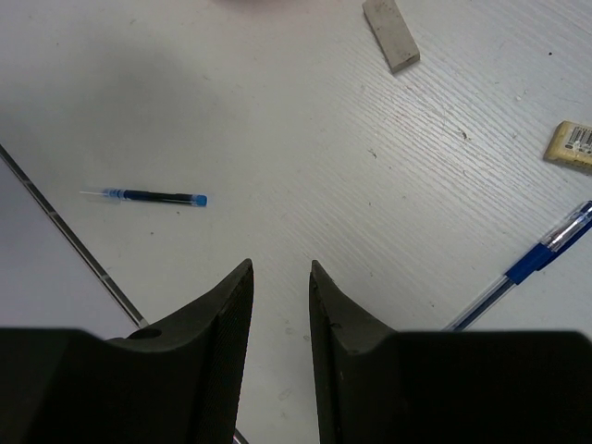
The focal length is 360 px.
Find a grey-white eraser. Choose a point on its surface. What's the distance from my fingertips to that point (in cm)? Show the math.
Where the fingertips would meet: at (280, 268), depth ≈ 14.9 cm
Grey-white eraser: at (387, 23), depth ≈ 25.1 cm
Forward = object depth - fingertip depth = 25.1 - 14.9 = 10.2 cm
Right of the fingertips ≈ 7.0 cm
Down from the fingertips ≈ -15.9 cm
Distance = √(forward² + right² + down²) = √(10.2² + 7.0² + (-15.9)²) = 20.1 cm
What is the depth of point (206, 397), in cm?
7.0
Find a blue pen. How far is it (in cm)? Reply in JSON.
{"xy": [574, 227], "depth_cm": 21.9}
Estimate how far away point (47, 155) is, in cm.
38.2
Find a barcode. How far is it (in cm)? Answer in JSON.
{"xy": [576, 139], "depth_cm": 21.2}
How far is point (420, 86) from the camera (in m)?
0.253
